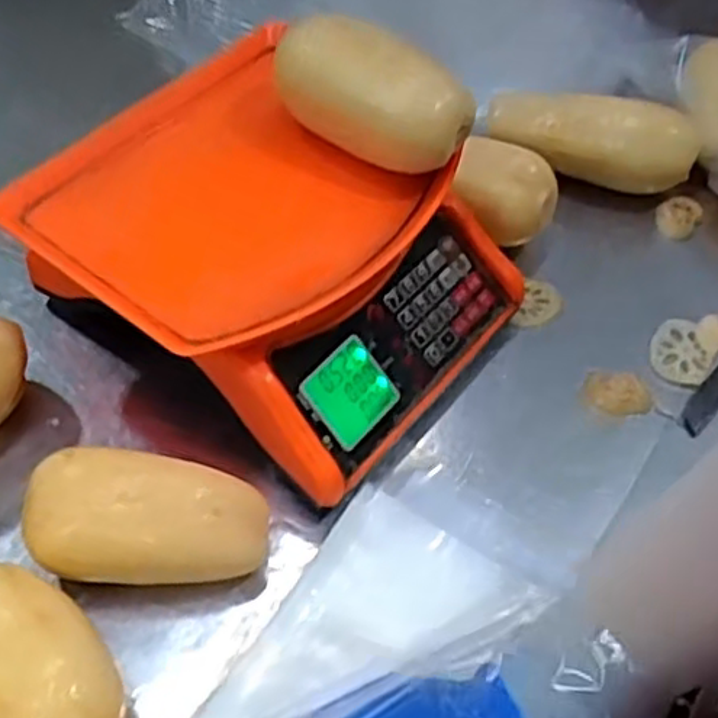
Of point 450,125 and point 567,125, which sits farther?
point 567,125

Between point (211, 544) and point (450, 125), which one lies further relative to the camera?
point (450, 125)

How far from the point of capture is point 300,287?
0.60 metres

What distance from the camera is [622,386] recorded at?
2.119ft

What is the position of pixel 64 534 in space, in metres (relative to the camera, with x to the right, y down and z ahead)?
(-0.166, 0.099, 0.493)

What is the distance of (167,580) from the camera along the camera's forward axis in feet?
1.70

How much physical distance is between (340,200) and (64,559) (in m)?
0.29

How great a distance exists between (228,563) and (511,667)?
0.17 m

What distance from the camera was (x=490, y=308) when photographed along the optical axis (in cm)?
64.2

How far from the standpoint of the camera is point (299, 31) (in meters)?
0.58

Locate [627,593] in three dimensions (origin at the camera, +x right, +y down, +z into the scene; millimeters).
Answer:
(138, 121, 467)

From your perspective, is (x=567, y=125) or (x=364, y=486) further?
(x=567, y=125)

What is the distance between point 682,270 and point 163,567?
1.543ft

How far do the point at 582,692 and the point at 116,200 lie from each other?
16.60 inches

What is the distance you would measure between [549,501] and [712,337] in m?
0.19

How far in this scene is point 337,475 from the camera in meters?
0.55

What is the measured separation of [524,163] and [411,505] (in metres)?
0.28

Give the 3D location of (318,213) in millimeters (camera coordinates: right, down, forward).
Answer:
(-28, -98, 602)

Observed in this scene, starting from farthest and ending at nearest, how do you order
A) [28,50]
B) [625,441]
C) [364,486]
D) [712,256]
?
[28,50]
[712,256]
[625,441]
[364,486]

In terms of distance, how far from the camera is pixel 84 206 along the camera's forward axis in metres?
0.59

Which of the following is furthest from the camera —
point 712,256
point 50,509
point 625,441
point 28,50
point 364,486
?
point 28,50

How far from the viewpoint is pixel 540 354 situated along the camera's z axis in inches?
26.50

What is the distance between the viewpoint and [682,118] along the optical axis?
72.9 centimetres
